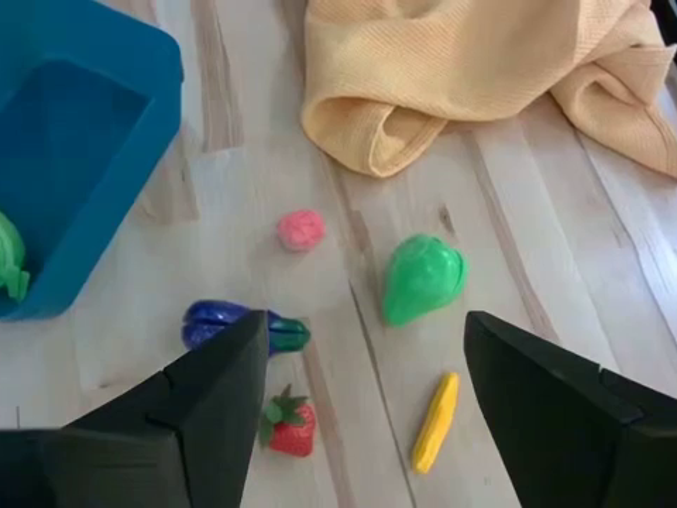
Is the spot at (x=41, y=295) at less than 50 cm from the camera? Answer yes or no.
yes
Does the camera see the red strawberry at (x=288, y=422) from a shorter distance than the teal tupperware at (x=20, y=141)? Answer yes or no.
yes
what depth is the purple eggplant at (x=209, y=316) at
Around 26.1 cm.
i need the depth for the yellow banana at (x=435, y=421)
That's 28.9 cm.
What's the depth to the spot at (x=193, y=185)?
I'd say 31.4 cm.
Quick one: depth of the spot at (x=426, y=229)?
Around 33.5 cm.
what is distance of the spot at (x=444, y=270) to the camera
That's 28.2 cm.
